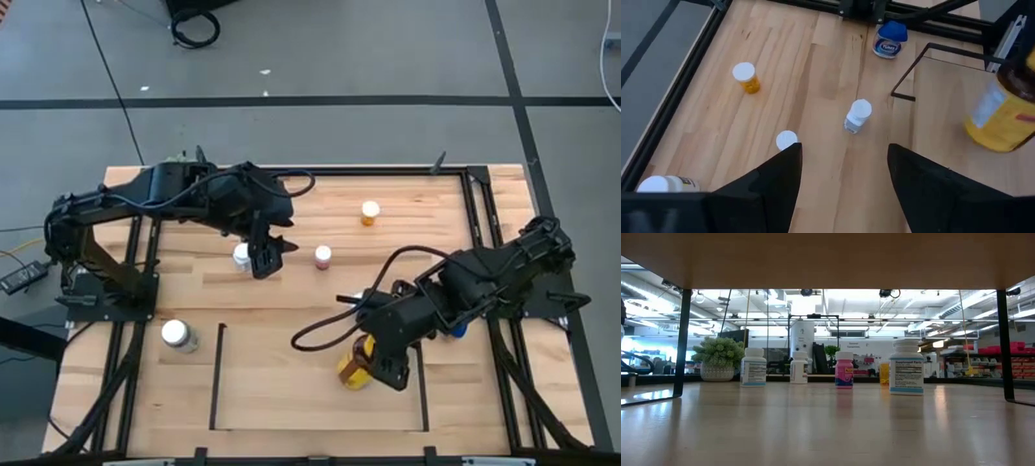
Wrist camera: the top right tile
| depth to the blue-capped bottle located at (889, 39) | 19.2 in |
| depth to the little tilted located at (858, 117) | 15.7 in |
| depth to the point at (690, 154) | 16.9 in |
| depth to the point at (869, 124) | 19.1 in |
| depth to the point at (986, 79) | 14.6 in |
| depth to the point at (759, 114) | 18.7 in |
